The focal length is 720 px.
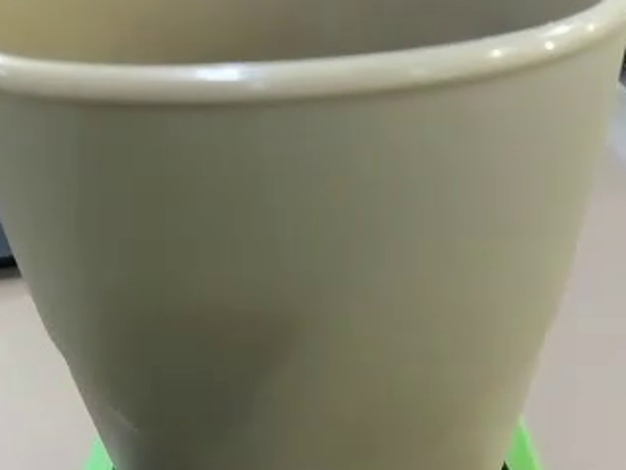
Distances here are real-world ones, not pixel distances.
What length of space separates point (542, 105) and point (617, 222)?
334 mm

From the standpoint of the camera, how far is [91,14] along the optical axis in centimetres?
10.0

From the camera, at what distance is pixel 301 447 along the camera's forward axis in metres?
0.076

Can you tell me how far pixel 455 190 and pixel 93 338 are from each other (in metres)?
0.040

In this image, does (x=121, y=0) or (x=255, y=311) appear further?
(x=121, y=0)

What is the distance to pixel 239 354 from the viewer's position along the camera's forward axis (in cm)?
6.6

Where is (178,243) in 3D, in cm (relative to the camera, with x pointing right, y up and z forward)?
(-1.1, -0.1, 5.8)

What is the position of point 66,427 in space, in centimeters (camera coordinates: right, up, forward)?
(-10.1, -7.9, 27.6)

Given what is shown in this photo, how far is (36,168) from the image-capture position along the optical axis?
0.058 meters

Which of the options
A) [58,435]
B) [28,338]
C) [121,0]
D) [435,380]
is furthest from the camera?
[28,338]

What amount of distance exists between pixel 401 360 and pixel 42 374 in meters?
0.276

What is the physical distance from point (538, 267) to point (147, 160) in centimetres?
4.0

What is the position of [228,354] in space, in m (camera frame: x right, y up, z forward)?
(-0.008, -0.011, 0.066)

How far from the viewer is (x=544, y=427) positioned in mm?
250

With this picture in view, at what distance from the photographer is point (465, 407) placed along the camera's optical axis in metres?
0.079

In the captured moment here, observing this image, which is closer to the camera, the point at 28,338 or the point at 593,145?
the point at 593,145

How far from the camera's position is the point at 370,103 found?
5.1 centimetres

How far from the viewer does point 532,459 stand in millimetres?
115

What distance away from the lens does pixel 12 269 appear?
384 millimetres

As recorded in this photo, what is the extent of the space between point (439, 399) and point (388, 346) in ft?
0.043

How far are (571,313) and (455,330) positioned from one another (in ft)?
0.835

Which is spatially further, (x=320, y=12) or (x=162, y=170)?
(x=320, y=12)

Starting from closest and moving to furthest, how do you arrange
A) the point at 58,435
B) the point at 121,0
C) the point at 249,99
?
the point at 249,99 → the point at 121,0 → the point at 58,435
